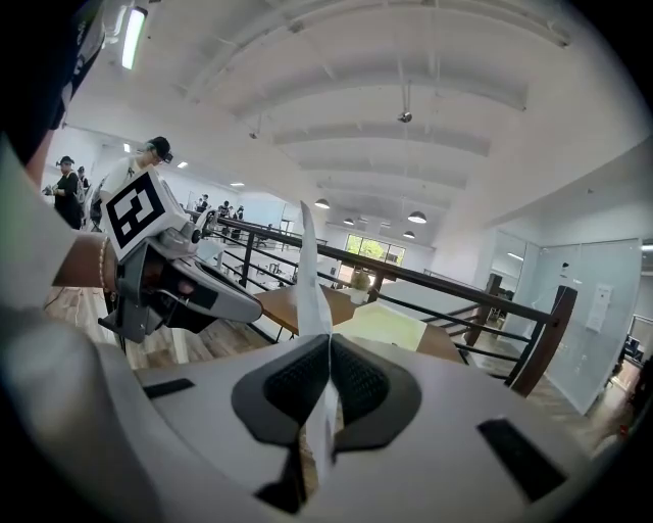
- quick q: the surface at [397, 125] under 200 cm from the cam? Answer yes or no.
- no
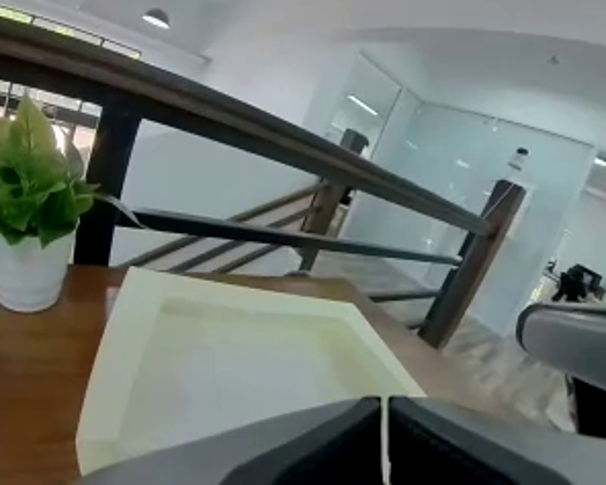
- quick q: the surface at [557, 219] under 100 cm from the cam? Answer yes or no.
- no
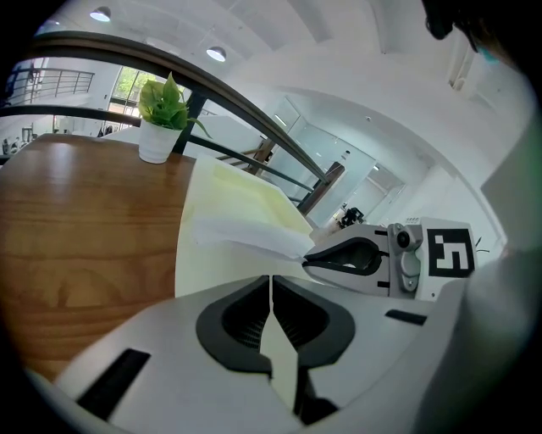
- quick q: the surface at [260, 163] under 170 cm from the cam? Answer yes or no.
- yes
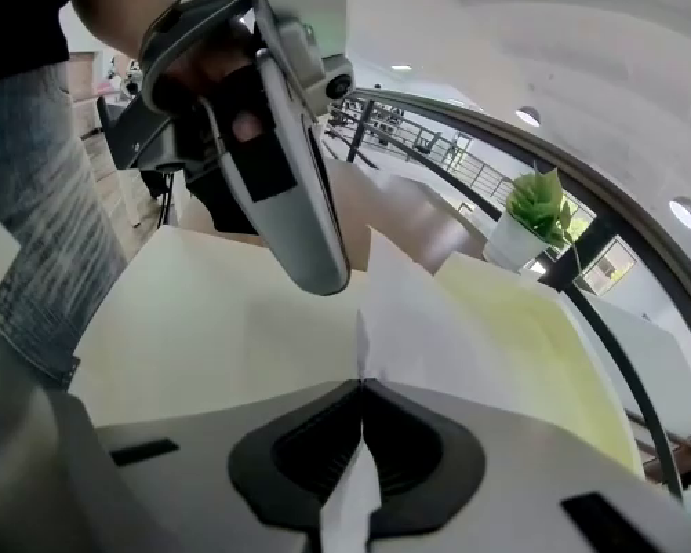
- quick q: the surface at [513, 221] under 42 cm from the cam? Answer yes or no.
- yes
